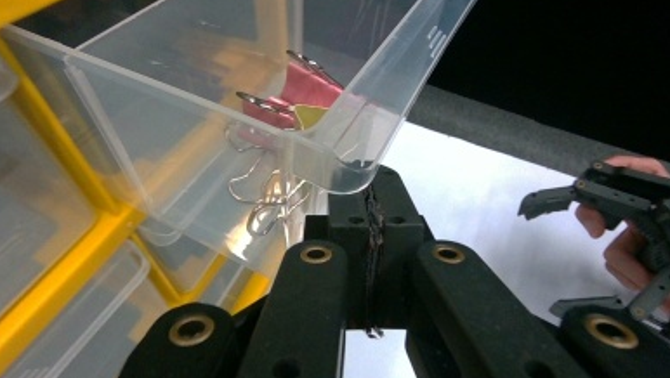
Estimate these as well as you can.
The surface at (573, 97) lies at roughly 1.20 m from the camera.
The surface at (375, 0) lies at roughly 0.17 m from the camera.
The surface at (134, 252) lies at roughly 0.16 m from the camera.
